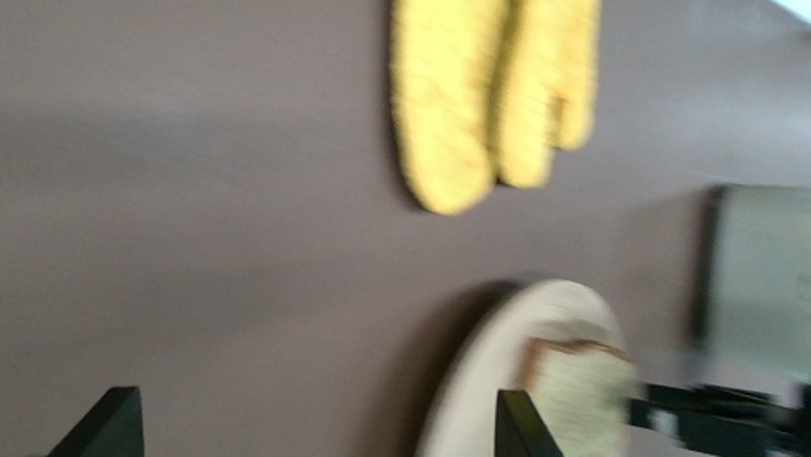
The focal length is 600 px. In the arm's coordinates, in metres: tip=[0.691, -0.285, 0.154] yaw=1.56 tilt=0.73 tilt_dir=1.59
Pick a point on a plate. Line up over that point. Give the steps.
Plate: at (466, 440)
Spot straight below the gripper: (113, 316)
Gap right in the picture ≈ 0.248 m
Gap up in the picture ≈ -0.138 m
Picture right, in the arm's axes = (cos(yaw), sin(yaw)) = (cos(1.56), sin(1.56)) = (0.011, 1.000)
Picture up, in the arm's axes = (-sin(yaw), cos(yaw)) = (-1.000, 0.011)
Move = gap right * picture right + gap up * picture up = 0.248 * (0.011, 1.000) + (-0.138) * (-1.000, 0.011) = (0.141, 0.246) m
Target = tip + move = (0.691, -0.285) + (0.141, 0.246) = (0.832, -0.039) m
Length of the move = sqrt(0.141^2 + 0.246^2) = 0.284 m
Already lined up (within 0.02 m)? 0.284 >= 0.02, so no
